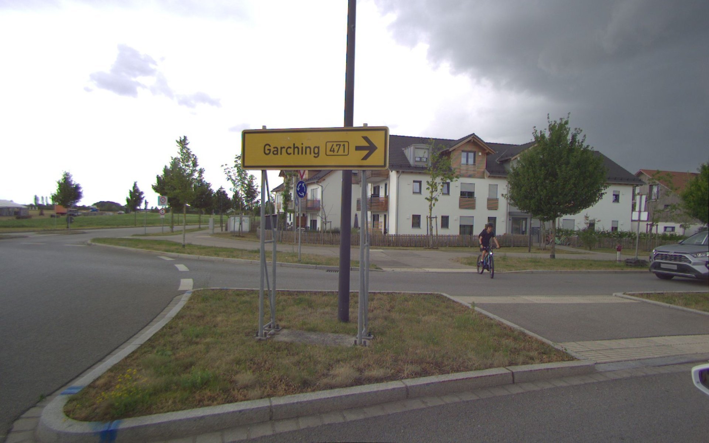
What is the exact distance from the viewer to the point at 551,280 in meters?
10.3

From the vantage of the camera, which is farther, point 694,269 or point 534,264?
point 534,264

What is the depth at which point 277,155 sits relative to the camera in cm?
417

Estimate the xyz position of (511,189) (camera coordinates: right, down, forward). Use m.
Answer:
(8.06, -1.75, 19.05)

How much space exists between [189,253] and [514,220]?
103 feet

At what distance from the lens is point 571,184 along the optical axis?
55.6 ft

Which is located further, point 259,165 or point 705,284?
point 705,284

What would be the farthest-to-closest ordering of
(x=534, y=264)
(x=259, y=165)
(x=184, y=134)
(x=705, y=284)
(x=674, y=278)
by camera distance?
1. (x=184, y=134)
2. (x=534, y=264)
3. (x=674, y=278)
4. (x=705, y=284)
5. (x=259, y=165)

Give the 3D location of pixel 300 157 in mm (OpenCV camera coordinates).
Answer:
(-650, -723, 4127)

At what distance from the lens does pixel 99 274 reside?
825 centimetres

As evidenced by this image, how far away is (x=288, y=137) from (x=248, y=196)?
39.5m

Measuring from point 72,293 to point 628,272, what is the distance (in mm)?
15588

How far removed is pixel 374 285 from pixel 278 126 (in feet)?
16.4

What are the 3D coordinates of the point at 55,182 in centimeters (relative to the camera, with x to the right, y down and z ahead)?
(-3121, -414, 3764)

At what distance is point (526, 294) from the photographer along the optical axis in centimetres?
768

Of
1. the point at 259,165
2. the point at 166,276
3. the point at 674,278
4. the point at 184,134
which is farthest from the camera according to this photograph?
the point at 184,134

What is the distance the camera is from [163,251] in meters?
14.0

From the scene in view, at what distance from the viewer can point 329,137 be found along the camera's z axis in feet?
13.3

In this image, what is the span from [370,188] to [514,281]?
30.2 meters

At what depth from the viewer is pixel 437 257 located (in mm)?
15987

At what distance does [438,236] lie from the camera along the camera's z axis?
92.5 ft

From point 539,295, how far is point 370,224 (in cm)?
2583

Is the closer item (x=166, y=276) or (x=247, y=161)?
(x=247, y=161)
